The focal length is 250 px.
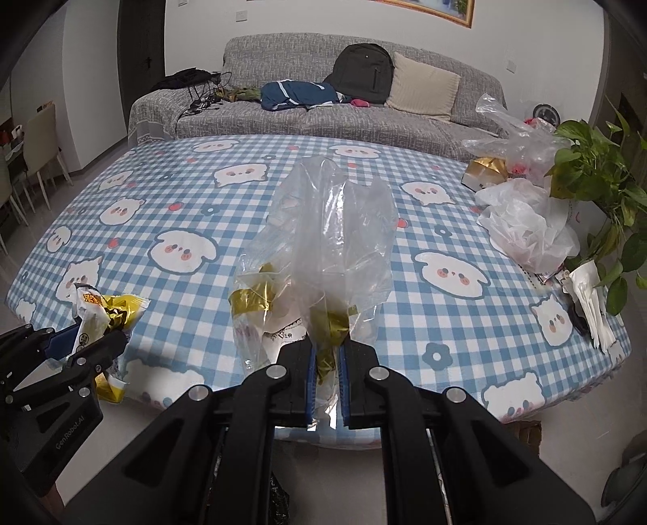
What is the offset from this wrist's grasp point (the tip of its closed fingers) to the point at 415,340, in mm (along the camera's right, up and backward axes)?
(81, -38, -93)

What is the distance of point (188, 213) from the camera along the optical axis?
0.32 meters

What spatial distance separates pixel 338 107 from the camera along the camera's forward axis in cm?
103.4

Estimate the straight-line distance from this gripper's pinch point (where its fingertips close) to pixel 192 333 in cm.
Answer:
15.2

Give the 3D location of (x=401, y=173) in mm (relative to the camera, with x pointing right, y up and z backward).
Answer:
(143, 178, -463)

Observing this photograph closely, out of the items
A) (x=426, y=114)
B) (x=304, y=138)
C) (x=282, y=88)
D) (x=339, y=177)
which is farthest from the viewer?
(x=426, y=114)

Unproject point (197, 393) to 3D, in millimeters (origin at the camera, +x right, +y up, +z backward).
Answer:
(-41, -40, -61)

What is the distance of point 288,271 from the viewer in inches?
4.27

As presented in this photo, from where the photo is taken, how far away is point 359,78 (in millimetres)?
1124

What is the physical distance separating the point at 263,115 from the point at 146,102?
2.050 feet

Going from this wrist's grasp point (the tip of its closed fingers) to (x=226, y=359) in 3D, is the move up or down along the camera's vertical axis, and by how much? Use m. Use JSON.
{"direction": "down", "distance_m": 0.047}

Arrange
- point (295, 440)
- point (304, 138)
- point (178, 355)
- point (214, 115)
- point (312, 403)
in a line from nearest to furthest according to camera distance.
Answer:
point (312, 403), point (295, 440), point (178, 355), point (304, 138), point (214, 115)

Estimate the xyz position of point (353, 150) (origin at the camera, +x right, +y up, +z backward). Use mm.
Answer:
(52, 251, -518)

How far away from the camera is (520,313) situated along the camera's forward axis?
0.819 feet

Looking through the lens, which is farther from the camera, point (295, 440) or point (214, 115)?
point (214, 115)

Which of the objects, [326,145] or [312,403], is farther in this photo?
[326,145]

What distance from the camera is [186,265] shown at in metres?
0.26

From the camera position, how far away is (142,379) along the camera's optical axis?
0.524 feet

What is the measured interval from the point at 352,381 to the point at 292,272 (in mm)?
48

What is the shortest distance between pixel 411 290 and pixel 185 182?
0.41 metres

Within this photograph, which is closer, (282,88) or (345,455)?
(345,455)

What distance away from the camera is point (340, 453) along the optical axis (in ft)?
1.47

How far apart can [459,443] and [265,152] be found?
0.54 meters

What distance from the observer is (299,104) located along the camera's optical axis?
1.02m

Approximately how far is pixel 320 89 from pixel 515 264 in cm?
125.7

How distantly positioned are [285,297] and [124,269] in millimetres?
277

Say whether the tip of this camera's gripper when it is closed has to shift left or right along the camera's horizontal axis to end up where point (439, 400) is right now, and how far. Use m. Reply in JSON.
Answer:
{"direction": "right", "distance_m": 0.034}
